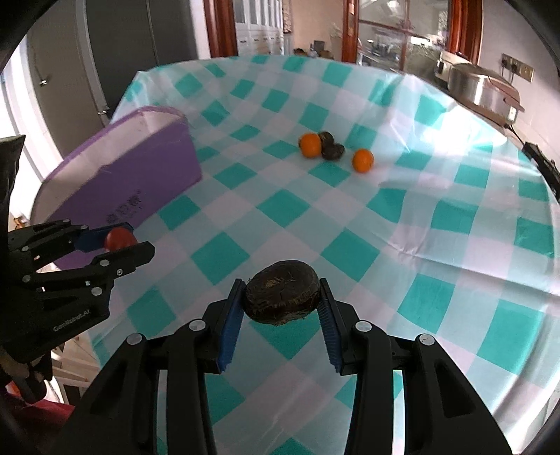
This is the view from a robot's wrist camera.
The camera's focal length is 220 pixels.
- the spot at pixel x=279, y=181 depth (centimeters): 33.7
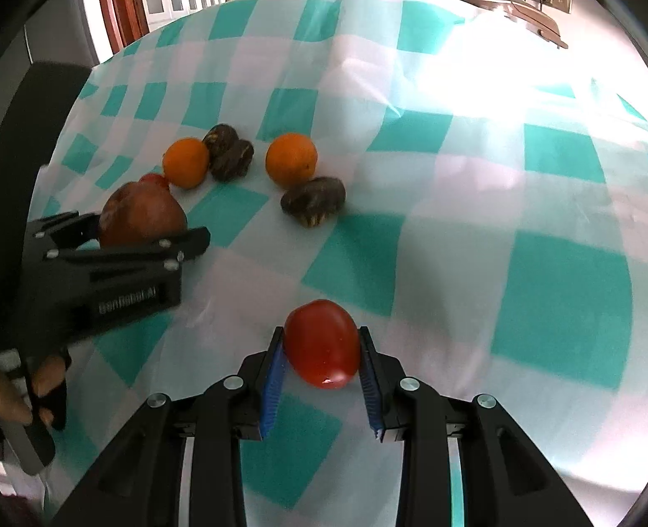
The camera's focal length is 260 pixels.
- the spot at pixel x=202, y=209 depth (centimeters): 18.8
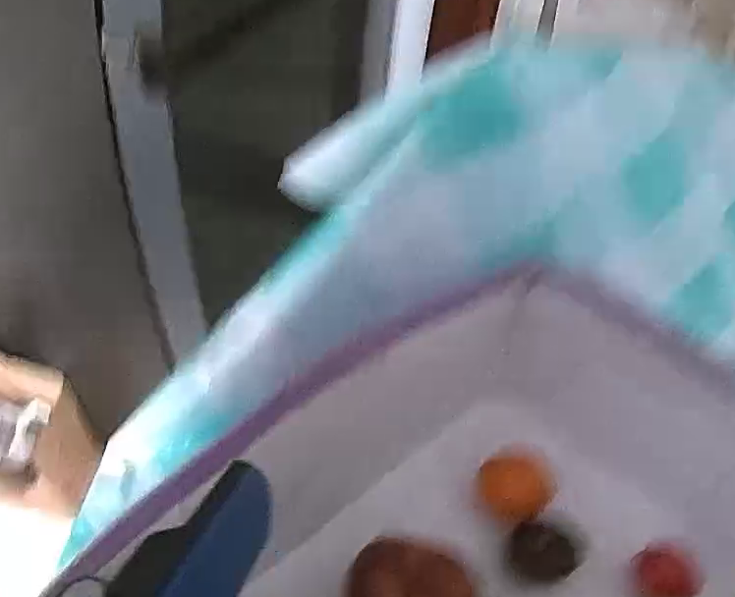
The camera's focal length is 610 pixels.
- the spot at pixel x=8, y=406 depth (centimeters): 97.6
